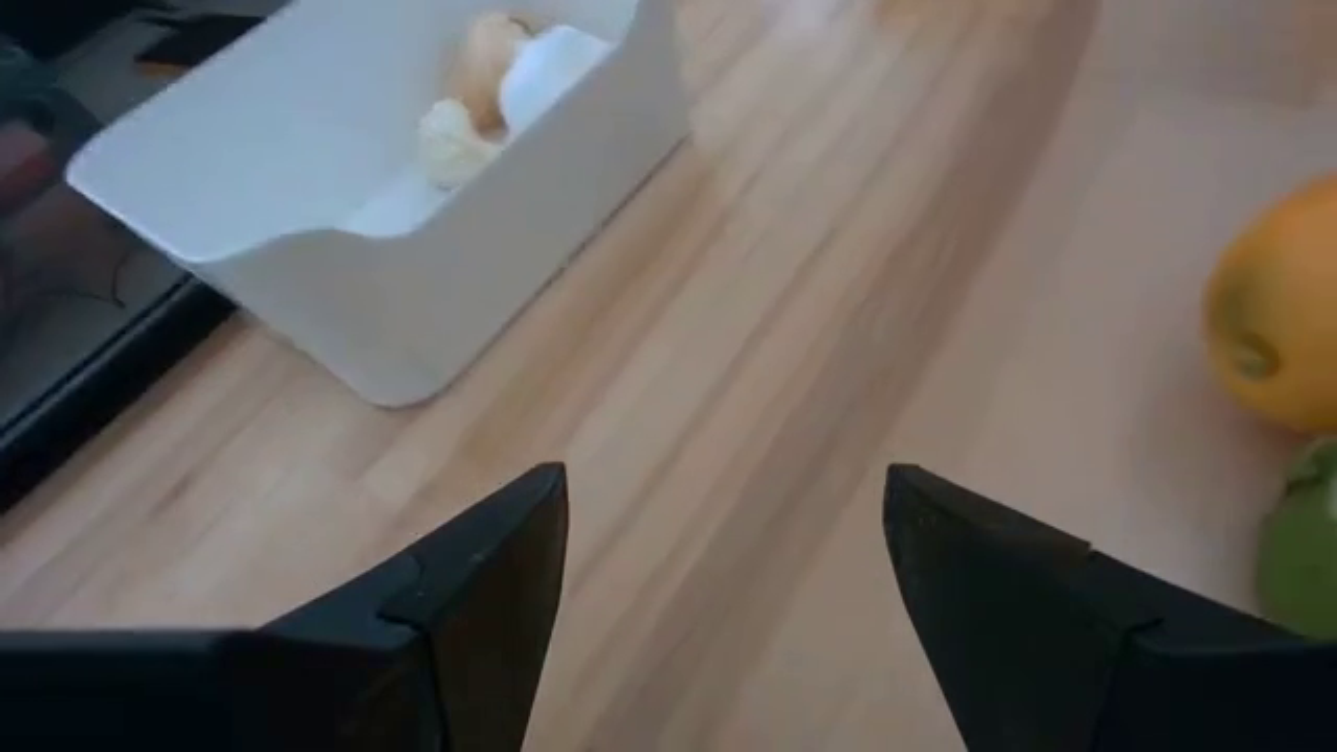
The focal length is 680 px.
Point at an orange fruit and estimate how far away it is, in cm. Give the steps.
Pixel: (1269, 301)
Opposite edges: (1270, 212), (1270, 418)
Apparent size = 418 - 212 = 206 px
True size ~ 4.3 cm
Distance = focal length * true size / apparent size = 680 * 4.3 / 206 = 14.2 cm
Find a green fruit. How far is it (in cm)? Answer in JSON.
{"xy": [1298, 544], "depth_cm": 12.0}
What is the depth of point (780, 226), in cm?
24.1
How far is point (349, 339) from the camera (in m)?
0.202
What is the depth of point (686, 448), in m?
0.197
